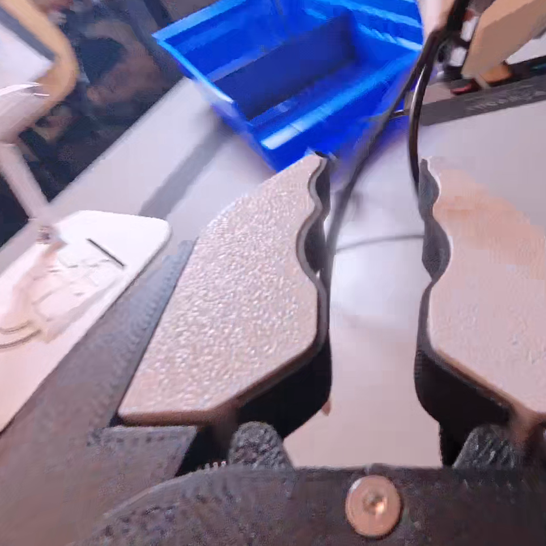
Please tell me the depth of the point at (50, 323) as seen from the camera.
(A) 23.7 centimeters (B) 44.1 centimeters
(B)
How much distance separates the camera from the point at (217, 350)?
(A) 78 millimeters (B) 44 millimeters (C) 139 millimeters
(A)
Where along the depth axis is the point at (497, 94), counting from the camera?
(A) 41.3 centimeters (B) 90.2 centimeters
(A)
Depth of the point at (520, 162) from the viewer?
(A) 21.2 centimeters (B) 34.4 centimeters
(B)
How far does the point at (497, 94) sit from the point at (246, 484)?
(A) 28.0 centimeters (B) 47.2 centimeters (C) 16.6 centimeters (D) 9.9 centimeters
(B)
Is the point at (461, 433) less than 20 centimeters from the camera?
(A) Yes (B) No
(A)
